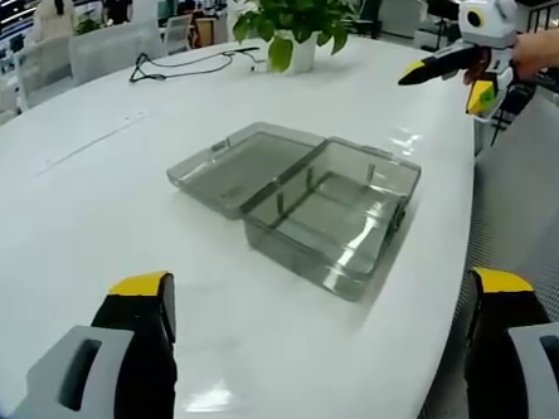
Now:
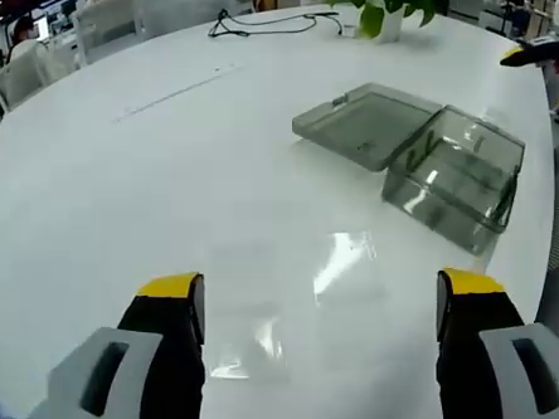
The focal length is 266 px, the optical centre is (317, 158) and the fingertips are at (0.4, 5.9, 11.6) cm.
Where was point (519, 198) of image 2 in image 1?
[416, 226]
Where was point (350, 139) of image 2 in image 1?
[218, 187]
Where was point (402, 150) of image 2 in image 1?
[266, 194]
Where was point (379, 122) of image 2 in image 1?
[257, 164]
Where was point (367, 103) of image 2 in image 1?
[251, 144]
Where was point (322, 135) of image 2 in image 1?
[193, 185]
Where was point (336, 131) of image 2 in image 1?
[209, 179]
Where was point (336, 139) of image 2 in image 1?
[203, 188]
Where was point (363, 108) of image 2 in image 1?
[247, 150]
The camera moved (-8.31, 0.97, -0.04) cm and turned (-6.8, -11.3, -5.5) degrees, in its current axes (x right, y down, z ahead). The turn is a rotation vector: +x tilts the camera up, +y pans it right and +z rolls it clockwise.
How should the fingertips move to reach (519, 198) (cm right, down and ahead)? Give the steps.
Same point in image 1: (416, 226)
Lens distortion: too large to triangulate
Depth by eye ≈ 24.2 cm
Right of the camera ≈ 23.5 cm
Down from the camera ≈ 4.6 cm
From the fingertips = (right, down, depth) - fingertips = (23.5, 4.6, 24.2) - (0.4, 5.9, 11.6) = (23.1, -1.3, 12.6) cm
Is that point where the fingertips would close? no
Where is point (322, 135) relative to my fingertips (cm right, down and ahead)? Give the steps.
Same point in image 1: (193, 185)
Lens distortion: too large to triangulate
Depth by eye ≈ 26.5 cm
Right of the camera = (x - centre x) · depth / focal length = (322 - 317) · 26.5 / 266 = 0.5 cm
Down from the camera = (y - centre y) · depth / focal length = (135 - 158) · 26.5 / 266 = -2.3 cm
From the fingertips = (right, down, depth) - fingertips = (0.5, -2.3, 26.5) - (0.4, 5.9, 11.6) = (0.1, -8.2, 14.9) cm
Is that point where the fingertips would close? no
